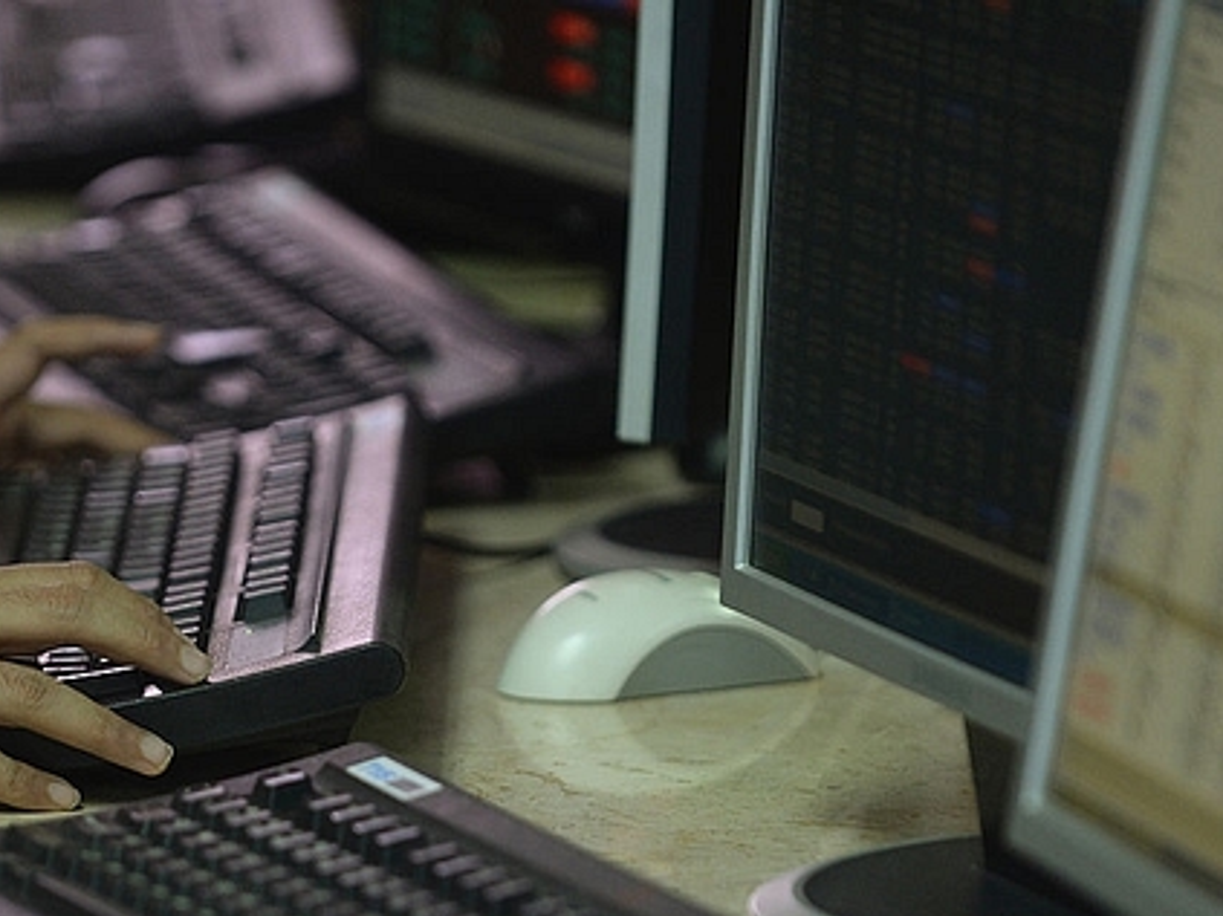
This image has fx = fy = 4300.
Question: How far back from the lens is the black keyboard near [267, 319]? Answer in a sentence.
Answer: The distance from the camera to the black keyboard near [267, 319] is 2.26 metres.

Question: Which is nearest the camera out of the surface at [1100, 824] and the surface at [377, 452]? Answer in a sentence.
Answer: Weighing the surface at [1100, 824] against the surface at [377, 452] for camera distance, the nearer is the surface at [1100, 824].

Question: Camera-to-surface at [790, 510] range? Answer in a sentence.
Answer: The picture puts the surface at [790, 510] at a depth of 1.65 metres.

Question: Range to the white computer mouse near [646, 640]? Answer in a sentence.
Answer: The camera is separated from the white computer mouse near [646, 640] by 1.80 metres.

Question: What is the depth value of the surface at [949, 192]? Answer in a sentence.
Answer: Along the camera's viewing axis, the surface at [949, 192] is 1.57 metres out.

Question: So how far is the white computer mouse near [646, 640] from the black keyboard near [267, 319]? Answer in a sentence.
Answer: The distance from the white computer mouse near [646, 640] to the black keyboard near [267, 319] is 0.51 metres.

